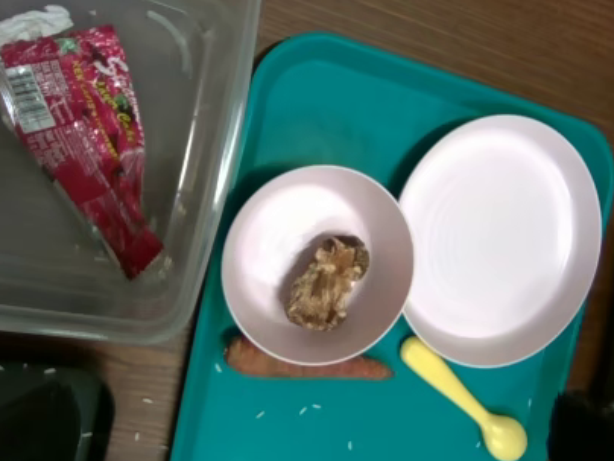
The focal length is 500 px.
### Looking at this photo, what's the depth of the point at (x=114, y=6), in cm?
28.4 cm.

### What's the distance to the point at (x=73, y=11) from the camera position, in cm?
27.6 cm.

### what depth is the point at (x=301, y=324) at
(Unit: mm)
314 mm.

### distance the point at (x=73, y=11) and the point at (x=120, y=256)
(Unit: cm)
14.0 cm.

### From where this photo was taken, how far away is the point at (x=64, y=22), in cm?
25.7 cm.

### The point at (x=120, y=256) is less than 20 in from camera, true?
Yes.

